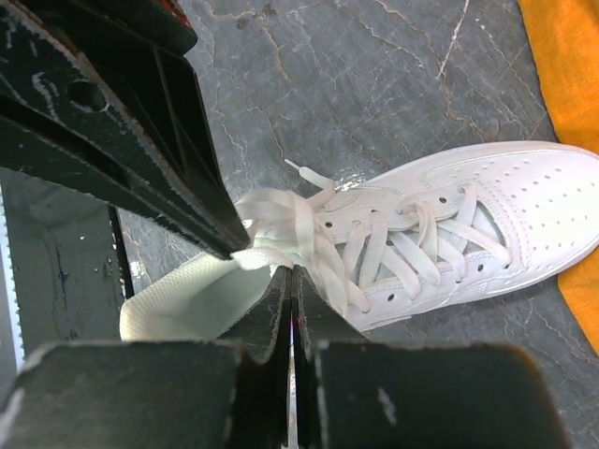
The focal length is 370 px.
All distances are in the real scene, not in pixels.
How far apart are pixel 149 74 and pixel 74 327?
11.23 inches

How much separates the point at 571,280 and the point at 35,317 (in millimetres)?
431

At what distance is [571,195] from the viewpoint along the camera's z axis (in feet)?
0.632

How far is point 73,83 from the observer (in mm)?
88

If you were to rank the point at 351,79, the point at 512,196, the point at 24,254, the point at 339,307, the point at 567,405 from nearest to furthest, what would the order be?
1. the point at 339,307
2. the point at 512,196
3. the point at 567,405
4. the point at 351,79
5. the point at 24,254

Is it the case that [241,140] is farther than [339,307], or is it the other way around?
[241,140]

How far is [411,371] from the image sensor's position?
3.2 cm

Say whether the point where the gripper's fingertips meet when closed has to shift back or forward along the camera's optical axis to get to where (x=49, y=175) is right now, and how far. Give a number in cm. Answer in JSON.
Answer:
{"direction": "back", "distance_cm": 4.1}

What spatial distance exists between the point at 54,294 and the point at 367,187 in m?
0.300

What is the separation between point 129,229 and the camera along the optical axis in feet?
1.069

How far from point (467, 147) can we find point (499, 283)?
0.092 metres

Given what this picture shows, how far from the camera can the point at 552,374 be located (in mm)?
232

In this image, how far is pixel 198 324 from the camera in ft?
0.763

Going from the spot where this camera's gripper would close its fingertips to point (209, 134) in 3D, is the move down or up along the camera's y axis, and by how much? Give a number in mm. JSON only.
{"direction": "up", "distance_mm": 59}

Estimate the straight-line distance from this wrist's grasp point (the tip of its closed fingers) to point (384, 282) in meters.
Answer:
0.045

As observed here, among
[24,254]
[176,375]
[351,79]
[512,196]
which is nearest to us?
[176,375]

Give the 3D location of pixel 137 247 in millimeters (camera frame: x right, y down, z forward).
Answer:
(-141, 19, 321)

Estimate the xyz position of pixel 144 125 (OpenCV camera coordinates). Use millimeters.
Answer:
(-51, -33, 122)

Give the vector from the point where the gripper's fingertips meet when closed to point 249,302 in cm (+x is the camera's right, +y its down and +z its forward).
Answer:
(-3.2, 3.3, 10.7)

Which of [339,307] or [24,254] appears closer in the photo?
[339,307]

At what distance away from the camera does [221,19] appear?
0.328 m

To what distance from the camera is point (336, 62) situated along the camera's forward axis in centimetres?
29.5

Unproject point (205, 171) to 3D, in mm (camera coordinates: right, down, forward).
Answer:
(-37, -22, 148)

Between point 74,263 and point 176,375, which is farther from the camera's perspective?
point 74,263

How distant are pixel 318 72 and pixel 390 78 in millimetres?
58

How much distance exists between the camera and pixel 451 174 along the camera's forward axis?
0.688 feet

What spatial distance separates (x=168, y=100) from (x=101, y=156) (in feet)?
0.109
